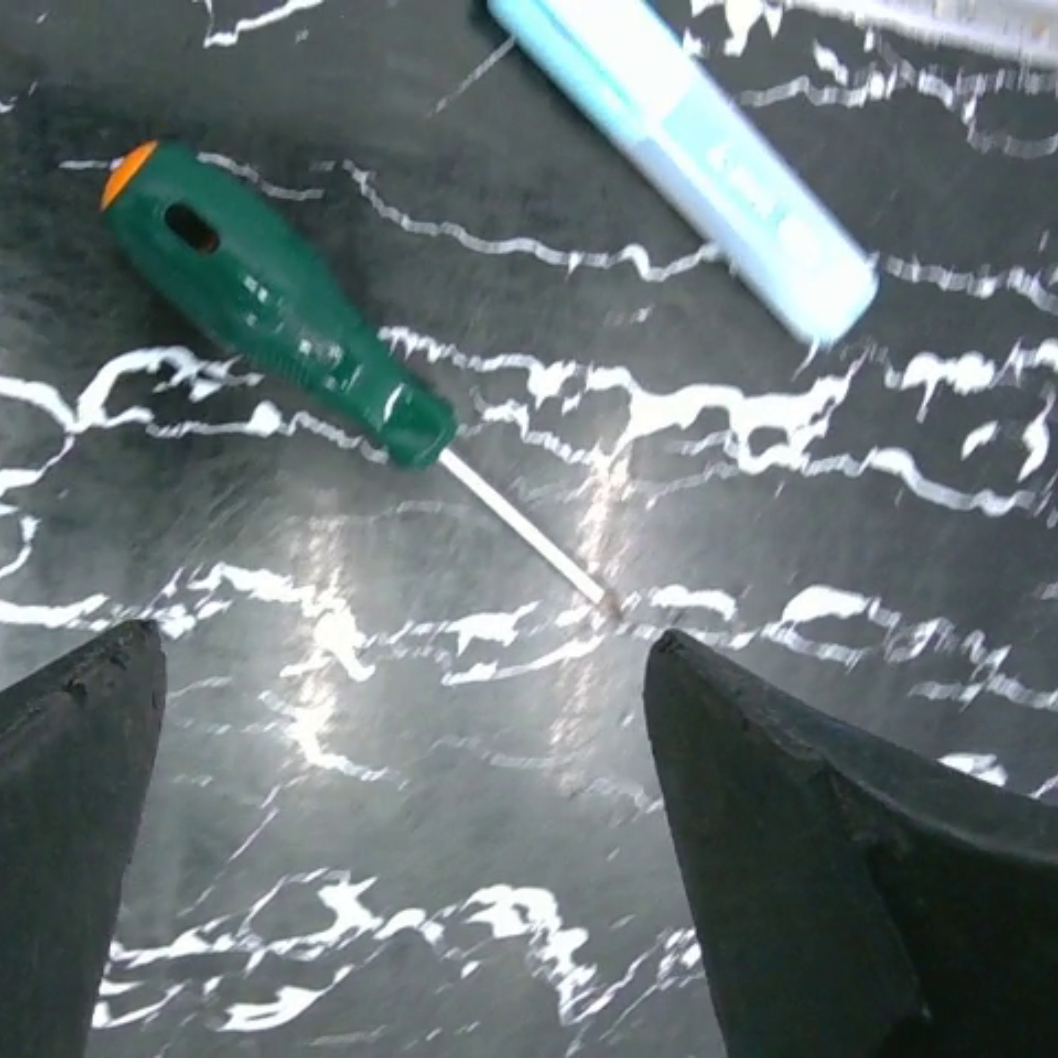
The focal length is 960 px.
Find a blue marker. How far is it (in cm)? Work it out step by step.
Pixel: (605, 45)
Opposite edges: (653, 179), (730, 107)
Span in the image = sqrt((730 - 653)**2 + (179 - 107)**2) = 105 px
Physical span ~ 2.3 cm
Distance from the camera = focal length * physical span / span in the image = 960 * 2.3 / 105 = 21.0 cm
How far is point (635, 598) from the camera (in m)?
0.258
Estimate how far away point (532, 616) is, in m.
0.252
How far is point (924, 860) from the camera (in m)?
0.071
